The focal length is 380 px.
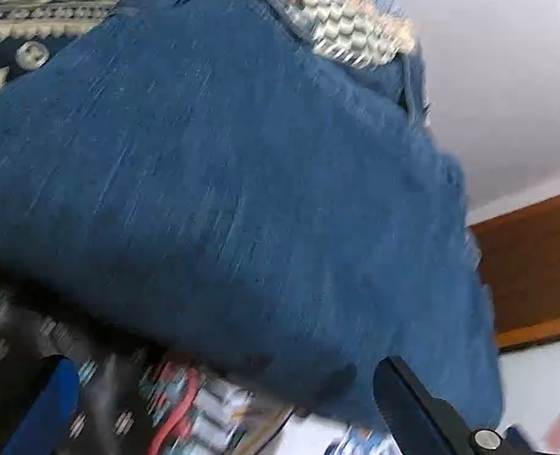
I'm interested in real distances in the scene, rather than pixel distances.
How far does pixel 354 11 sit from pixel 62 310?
44.2 cm

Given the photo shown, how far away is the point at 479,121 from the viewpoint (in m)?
1.612

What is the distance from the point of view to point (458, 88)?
58.50 inches

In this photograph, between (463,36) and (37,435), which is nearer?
(37,435)

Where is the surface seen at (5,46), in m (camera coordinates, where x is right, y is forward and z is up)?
(-0.097, 0.098, 0.071)

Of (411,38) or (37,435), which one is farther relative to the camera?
(411,38)

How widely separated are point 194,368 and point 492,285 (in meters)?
2.157

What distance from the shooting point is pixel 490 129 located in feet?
5.390

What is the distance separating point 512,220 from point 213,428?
2339 mm

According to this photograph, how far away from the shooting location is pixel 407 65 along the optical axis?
1.011ft

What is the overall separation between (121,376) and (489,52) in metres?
1.708

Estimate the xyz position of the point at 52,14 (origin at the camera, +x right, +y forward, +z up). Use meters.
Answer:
(-0.092, 0.119, 0.094)

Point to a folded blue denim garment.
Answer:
[213,205]

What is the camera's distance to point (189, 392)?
116mm

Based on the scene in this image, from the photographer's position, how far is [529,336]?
1064 mm

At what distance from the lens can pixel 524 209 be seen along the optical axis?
1.920m

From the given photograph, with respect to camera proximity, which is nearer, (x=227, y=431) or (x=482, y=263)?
(x=227, y=431)

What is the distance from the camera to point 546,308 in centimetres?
155.7
